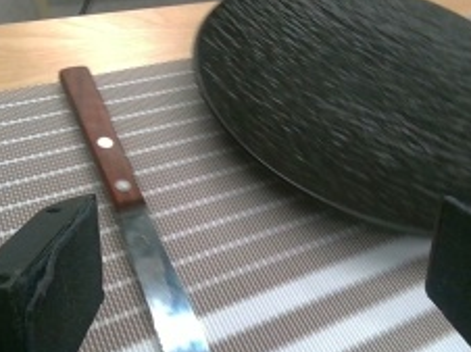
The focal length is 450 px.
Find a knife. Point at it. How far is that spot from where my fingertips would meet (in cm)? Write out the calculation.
Where the fingertips would meet: at (257, 246), depth ≈ 11.4 cm
Knife: at (146, 269), depth ≈ 17.8 cm
Ahead = object depth - fingertip depth = 17.8 - 11.4 = 6.4 cm
Right of the fingertips ≈ -3.8 cm
Down from the fingertips ≈ 1.3 cm
Straight-line distance = √(ahead² + right² + down²) = √(6.4² + (-3.8)² + 1.3²) = 7.6 cm
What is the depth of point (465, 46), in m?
0.29
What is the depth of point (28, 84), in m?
0.27
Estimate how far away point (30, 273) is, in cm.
6.8
